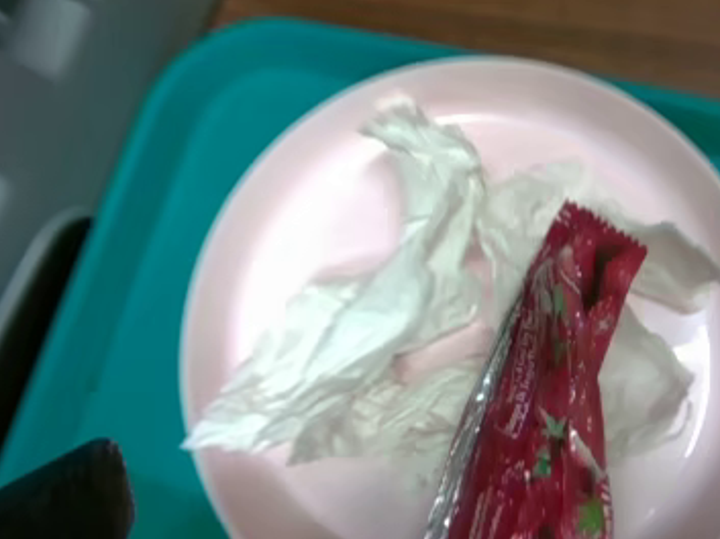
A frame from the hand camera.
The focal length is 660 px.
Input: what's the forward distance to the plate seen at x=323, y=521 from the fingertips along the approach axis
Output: 0.081 m forward.
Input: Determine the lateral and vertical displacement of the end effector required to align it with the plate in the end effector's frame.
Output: Adjust 0.039 m to the left and 0.100 m down.
